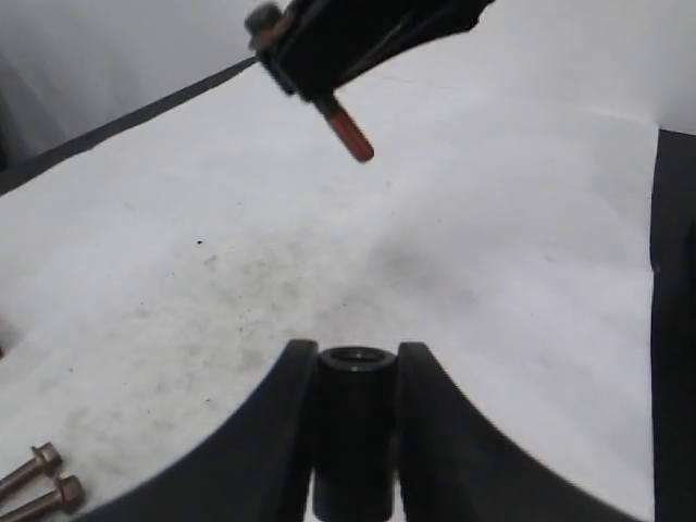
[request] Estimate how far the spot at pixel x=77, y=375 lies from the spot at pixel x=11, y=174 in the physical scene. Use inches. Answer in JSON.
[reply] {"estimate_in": 12.6}
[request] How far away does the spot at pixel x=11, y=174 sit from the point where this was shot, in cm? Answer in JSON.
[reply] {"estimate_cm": 56.5}
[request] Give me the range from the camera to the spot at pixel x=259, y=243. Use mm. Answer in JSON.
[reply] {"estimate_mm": 472}
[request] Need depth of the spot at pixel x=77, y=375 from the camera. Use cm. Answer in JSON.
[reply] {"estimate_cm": 34.9}
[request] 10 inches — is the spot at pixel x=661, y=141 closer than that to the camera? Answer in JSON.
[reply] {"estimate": false}
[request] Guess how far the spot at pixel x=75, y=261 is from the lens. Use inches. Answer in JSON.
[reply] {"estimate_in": 17.5}
